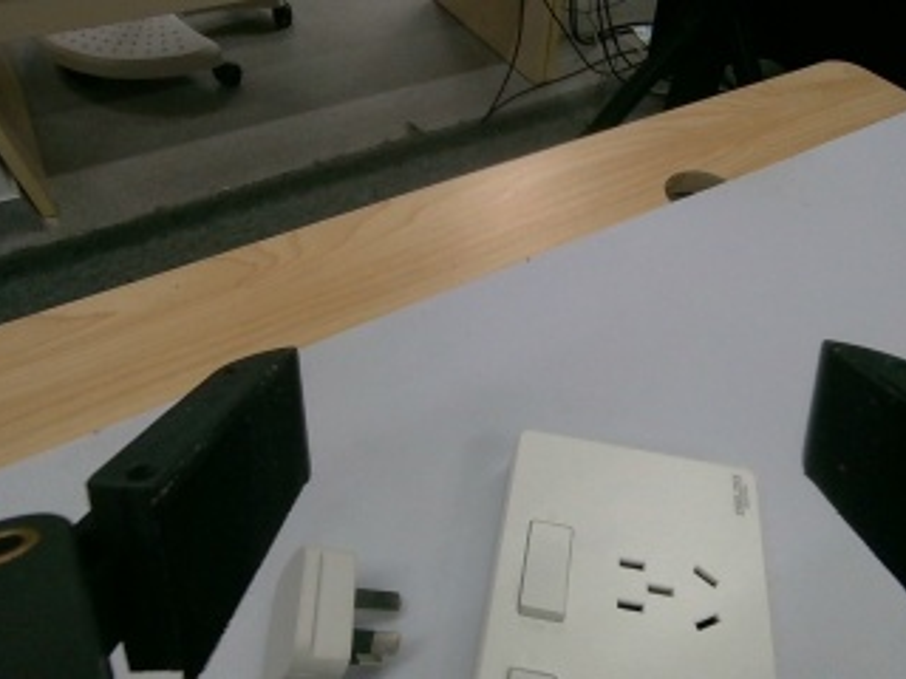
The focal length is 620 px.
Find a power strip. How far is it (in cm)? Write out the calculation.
Pixel: (627, 598)
Edge pixels: (499, 555), (763, 555)
Size in pixels = 763 - 499 = 264 px
Real size ≈ 8.5 cm
Distance = focal length · real size / size in pixels = 620 · 8.5 / 264 = 20.0 cm
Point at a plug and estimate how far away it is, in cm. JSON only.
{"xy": [318, 643], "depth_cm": 16.4}
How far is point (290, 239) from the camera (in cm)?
34.0
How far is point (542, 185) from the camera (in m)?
0.38
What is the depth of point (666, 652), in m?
0.18
